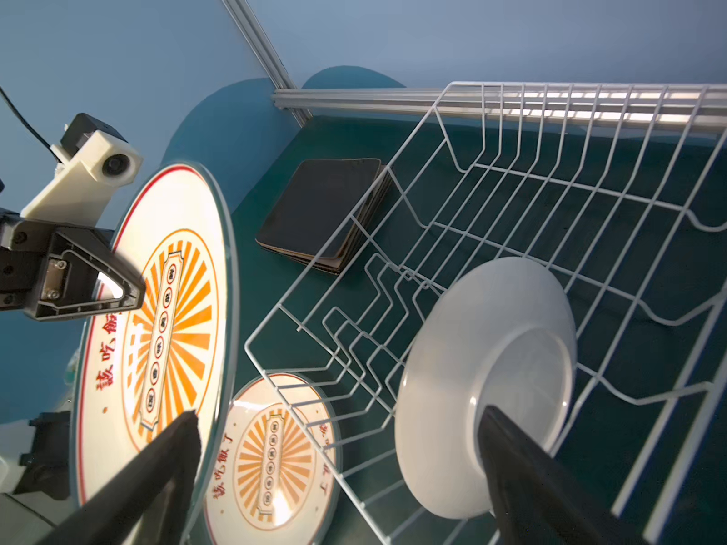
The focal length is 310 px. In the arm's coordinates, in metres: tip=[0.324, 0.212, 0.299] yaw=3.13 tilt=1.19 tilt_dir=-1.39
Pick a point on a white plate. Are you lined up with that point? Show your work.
White plate: at (495, 341)
Spot straight below the gripper: (430, 469)
Error right in the image ≈ 0.060 m
Error up in the image ≈ 0.062 m
Image right, in the arm's axes = (cos(yaw), sin(yaw)) = (cos(3.13), sin(3.13)) = (-1.000, 0.012)
Image up, in the arm's axes = (-sin(yaw), cos(yaw)) = (-0.012, -1.000)
Move = error right · image right + error up · image up = 0.060 · (-1.000, 0.012) + 0.062 · (-0.012, -1.000) = (-0.061, -0.061) m
New position = tip + move = (0.324, 0.212) + (-0.061, -0.061) = (0.263, 0.151) m
Length of the move = √((-0.061)² + (-0.061)²) = 0.086 m
Lined up (within 0.02 m)? 0.086 ≥ 0.02, so no
